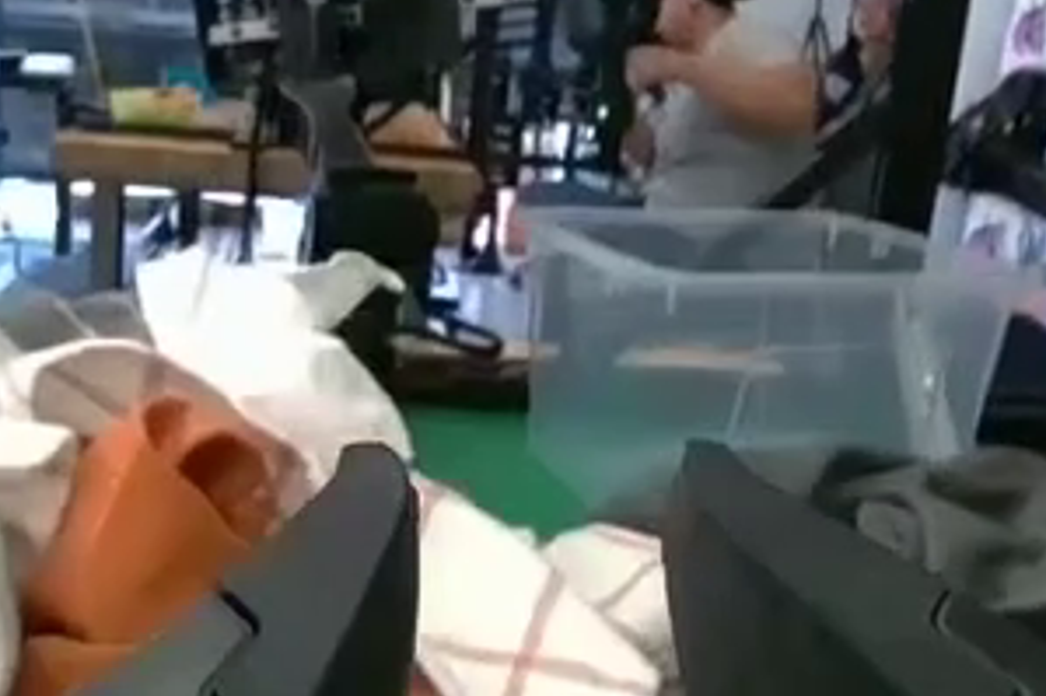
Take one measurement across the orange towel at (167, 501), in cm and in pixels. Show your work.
Actual size ≈ 9.7 cm
Endpoints: (26, 643), (246, 423)
Apparent size = √((246 - 26)² + (643 - 423)²) = 311 px
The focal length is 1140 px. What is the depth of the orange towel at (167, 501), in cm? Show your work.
Distance from the camera = focal length · actual size / apparent size = 1140 · 9.7 / 311 = 35.6 cm
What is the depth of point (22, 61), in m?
3.884
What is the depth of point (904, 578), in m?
0.076
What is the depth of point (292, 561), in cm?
7.9
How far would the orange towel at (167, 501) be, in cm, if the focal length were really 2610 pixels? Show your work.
Distance from the camera = focal length · actual size / apparent size = 2610 · 9.7 / 311 = 81.4 cm
